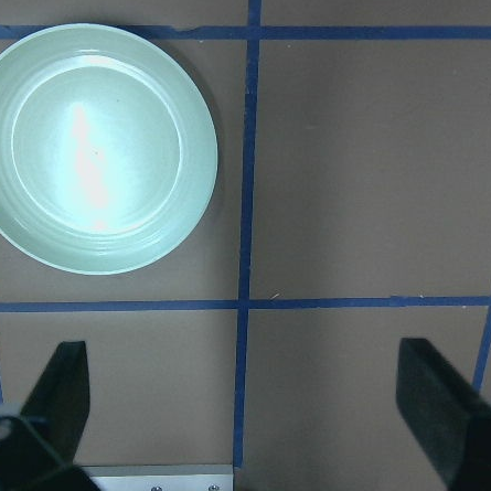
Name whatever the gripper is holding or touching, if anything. Nothing; the gripper is empty.
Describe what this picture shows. A round pale green dish sits on a brownish-grey surface divided by blue tape lines, with two dark gripper fingers at the lower corners.
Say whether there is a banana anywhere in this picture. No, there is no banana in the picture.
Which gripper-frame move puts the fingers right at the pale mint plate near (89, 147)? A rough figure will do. Left by 0.11 m, up by 0.05 m, forward by 0.27 m.
